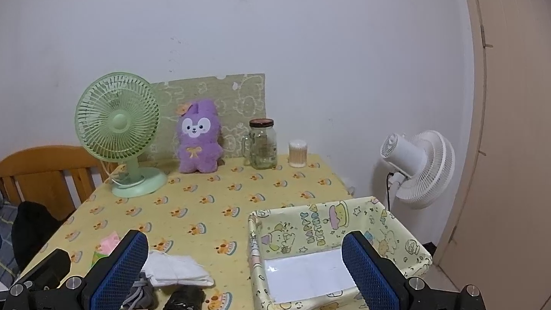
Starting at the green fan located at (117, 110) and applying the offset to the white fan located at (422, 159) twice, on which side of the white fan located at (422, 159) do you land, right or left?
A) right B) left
A

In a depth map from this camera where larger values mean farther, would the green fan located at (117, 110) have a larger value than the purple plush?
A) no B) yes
A

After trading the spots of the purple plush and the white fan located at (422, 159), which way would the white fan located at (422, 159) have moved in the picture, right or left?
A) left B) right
A

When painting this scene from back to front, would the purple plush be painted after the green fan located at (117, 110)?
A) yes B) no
B

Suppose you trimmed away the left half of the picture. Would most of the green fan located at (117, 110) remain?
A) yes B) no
B

